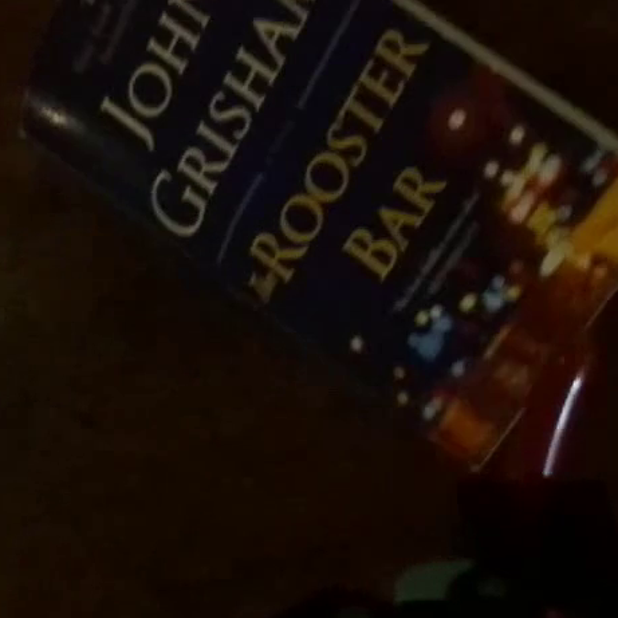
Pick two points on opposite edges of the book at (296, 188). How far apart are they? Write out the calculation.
Actual span ≈ 10.4 cm
Opposite edges: (224, 287), (428, 10)
Span in pixels = √((428 − 224)² + (287 − 10)²) = 344 px
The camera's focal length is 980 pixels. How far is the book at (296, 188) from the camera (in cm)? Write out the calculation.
Distance from the camera = focal length × actual span ÷ span in pixels = 980 × 10.4 ÷ 344 = 29.6 cm
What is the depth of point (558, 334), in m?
0.28
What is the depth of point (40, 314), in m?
0.38
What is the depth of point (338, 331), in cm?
30.5
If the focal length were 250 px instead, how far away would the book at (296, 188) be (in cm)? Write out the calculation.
Distance from the camera = focal length × actual span ÷ span in pixels = 250 × 10.4 ÷ 344 = 7.6 cm
